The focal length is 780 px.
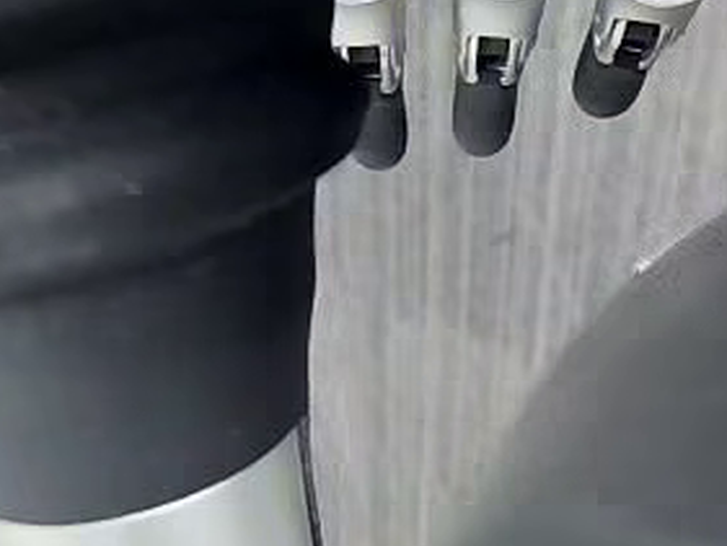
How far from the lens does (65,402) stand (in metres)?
0.064

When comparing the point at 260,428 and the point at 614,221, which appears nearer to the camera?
the point at 260,428

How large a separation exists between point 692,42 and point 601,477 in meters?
0.614

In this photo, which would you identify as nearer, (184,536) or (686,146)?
(184,536)

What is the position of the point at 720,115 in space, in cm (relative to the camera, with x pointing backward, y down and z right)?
(-62.8, -12.8, 29.0)

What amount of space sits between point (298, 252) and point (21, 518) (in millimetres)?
34

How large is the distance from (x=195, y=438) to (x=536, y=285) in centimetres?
77.1

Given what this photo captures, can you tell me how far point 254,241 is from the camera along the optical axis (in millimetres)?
64

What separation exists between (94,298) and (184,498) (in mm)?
19

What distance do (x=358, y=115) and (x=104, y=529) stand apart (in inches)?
1.67

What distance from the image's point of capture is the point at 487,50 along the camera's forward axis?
159 mm

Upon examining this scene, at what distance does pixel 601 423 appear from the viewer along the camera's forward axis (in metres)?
0.115

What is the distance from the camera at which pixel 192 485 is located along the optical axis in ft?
0.219

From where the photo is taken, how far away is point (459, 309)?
2.962 ft

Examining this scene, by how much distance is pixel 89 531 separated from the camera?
6.8 cm

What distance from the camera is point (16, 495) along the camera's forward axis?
68 mm

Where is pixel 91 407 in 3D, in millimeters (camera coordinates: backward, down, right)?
(-64, 11, -22)

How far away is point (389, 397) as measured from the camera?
3.406ft

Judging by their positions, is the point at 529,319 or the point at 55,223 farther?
the point at 529,319

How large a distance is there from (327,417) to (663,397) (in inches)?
42.25

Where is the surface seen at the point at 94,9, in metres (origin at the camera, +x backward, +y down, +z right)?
(-0.053, -0.017, -0.017)
